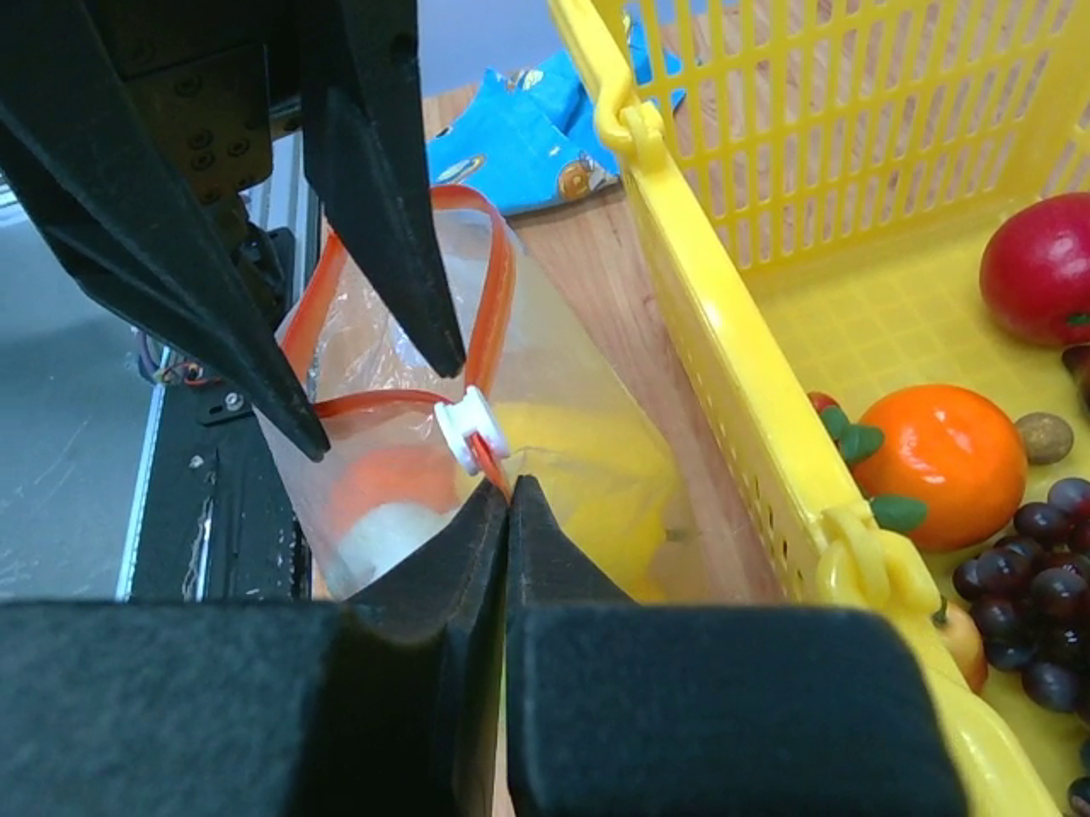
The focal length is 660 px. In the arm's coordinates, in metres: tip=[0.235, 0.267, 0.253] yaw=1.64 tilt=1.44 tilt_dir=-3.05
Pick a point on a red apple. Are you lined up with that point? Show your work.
Red apple: pixel (1034, 264)
Going straight down, the gripper lands at: (609, 684)
Gap right in the image ≈ 0.247 m
Gap up in the image ≈ 0.190 m
Image right, in the arm's axes = (cos(yaw), sin(yaw)) = (cos(1.64), sin(1.64)) = (-0.069, 0.998)
Image up, in the arm's axes = (-sin(yaw), cos(yaw)) = (-0.998, -0.069)
Move = gap right × image right + gap up × image up = 0.247 × (-0.069, 0.998) + 0.190 × (-0.998, -0.069) = (-0.207, 0.233) m
New position = tip + move = (0.235, 0.267) + (-0.207, 0.233) = (0.028, 0.500) m
Length of the move = √((-0.207)² + 0.233²) = 0.312 m
Lined up (within 0.02 m)? 0.312 ≥ 0.02, so no
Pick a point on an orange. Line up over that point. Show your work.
Orange: pixel (951, 455)
Going straight down, the gripper lands at: (609, 684)
Gap right in the image ≈ 0.173 m
Gap up in the image ≈ 0.083 m
Image right, in the arm's axes = (cos(yaw), sin(yaw)) = (cos(1.64), sin(1.64)) = (-0.069, 0.998)
Image up, in the arm's axes = (-sin(yaw), cos(yaw)) = (-0.998, -0.069)
Move = gap right × image right + gap up × image up = 0.173 × (-0.069, 0.998) + 0.083 × (-0.998, -0.069) = (-0.095, 0.167) m
New position = tip + move = (0.235, 0.267) + (-0.095, 0.167) = (0.140, 0.434) m
Length of the move = √((-0.095)² + 0.167²) = 0.192 m
Lined up before moving (within 0.02 m)? 0.192 ≥ 0.02, so no
